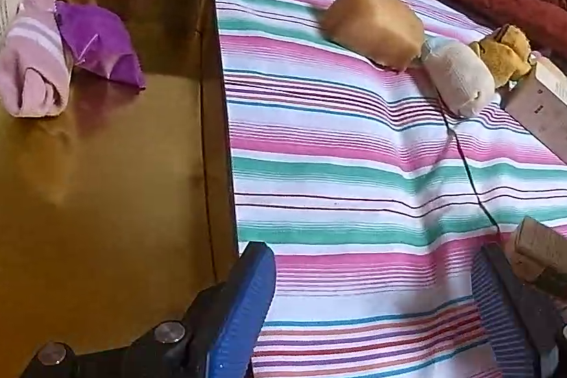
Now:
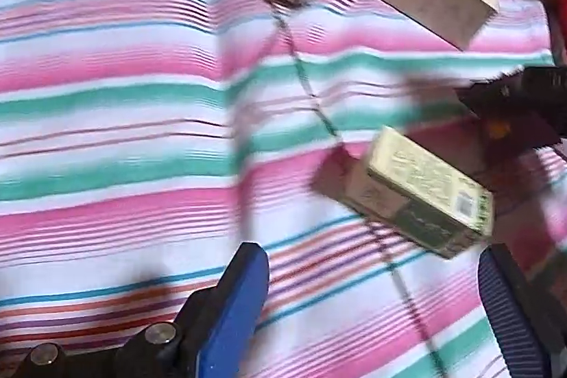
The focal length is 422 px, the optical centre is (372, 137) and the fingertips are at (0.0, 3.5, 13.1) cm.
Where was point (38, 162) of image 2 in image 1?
[278, 215]
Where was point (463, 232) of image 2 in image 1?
out of view
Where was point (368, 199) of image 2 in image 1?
[518, 269]
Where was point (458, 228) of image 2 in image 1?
out of view
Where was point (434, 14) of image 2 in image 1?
[551, 133]
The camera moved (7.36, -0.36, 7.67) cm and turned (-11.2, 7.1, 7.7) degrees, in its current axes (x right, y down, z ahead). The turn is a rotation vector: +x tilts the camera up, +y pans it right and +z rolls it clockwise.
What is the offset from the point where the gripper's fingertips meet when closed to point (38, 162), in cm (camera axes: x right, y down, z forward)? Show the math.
In image 1: (278, 215)
Lens distortion: too large to triangulate
Estimated depth ≈ 14.5 cm
Right of the camera ≈ -15.0 cm
Down from the camera ≈ 1.1 cm
From the fingertips = (right, down, depth) - fingertips = (-15.0, 1.1, 14.5) - (0.0, 3.5, 13.1) = (-15.0, -2.4, 1.4) cm
Between the fingers? no
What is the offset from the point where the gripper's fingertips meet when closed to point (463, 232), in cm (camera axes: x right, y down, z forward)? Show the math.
In image 1: out of view, so can't triangulate
Estimated depth ≈ 19.7 cm
Right of the camera ≈ 4.4 cm
Down from the camera ≈ 4.6 cm
From the fingertips = (right, down, depth) - fingertips = (4.4, 4.6, 19.7) - (0.0, 3.5, 13.1) = (4.4, 1.1, 6.6) cm
Between the fingers? no
